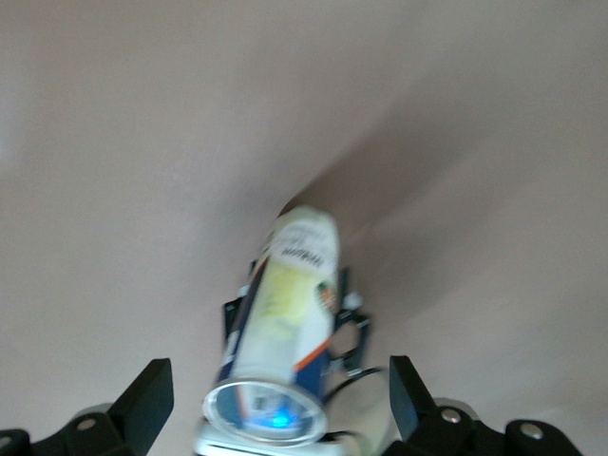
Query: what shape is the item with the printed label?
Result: a cylinder
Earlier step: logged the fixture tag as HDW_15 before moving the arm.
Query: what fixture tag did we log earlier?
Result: The fixture tag logged was HDW_15.
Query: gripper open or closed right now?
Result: It's open, with a wide gap between the two black fingers.
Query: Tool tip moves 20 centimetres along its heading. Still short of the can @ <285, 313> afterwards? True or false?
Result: False
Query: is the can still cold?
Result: Can't tell its temperature from a photo.
